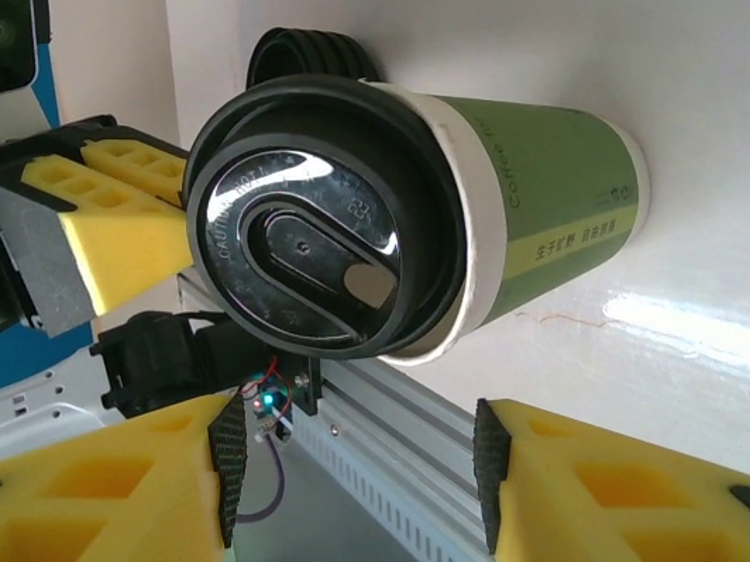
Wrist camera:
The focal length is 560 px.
Between the claim that the black lid at (313, 237) is further left than the olive-green paper cup at (537, 211) and the claim that the olive-green paper cup at (537, 211) is further left than the black lid at (313, 237), which is mistaken, the second claim or the first claim?
the second claim
What sign is the olive-green paper cup at (537, 211)'s horizontal offset from centre if leftward counts as positive, negative or positive?
negative
